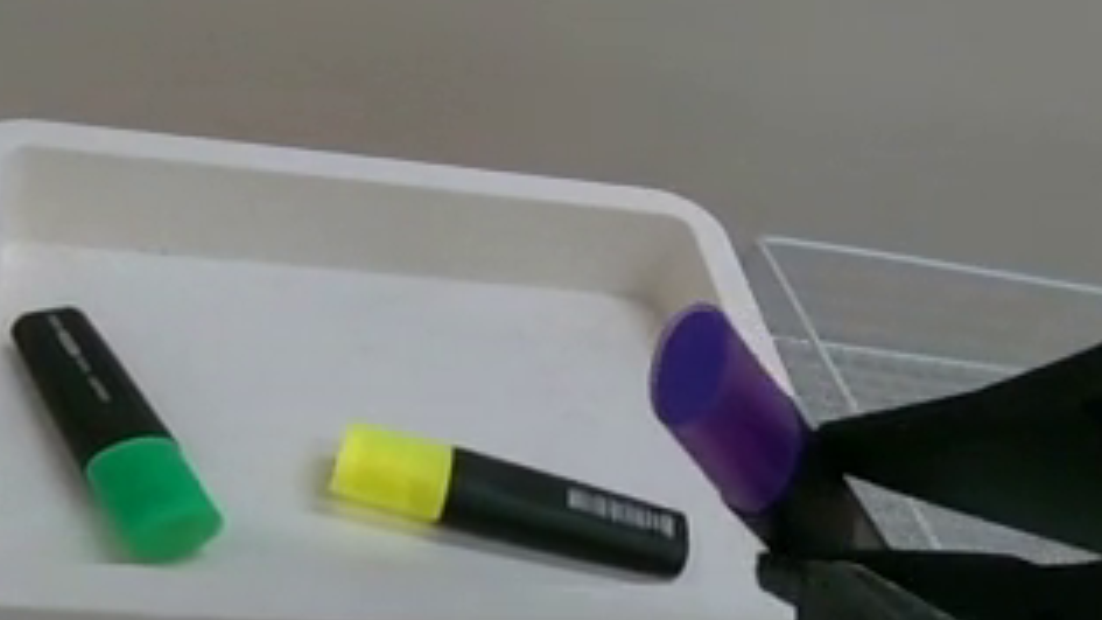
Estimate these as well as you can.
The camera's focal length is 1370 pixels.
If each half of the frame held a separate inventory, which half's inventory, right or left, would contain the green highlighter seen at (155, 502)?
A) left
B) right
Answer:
A)
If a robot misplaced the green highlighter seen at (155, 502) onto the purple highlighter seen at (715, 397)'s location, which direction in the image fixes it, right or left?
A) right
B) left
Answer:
B)
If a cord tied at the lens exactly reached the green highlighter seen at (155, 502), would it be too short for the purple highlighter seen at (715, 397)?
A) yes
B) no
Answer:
B)
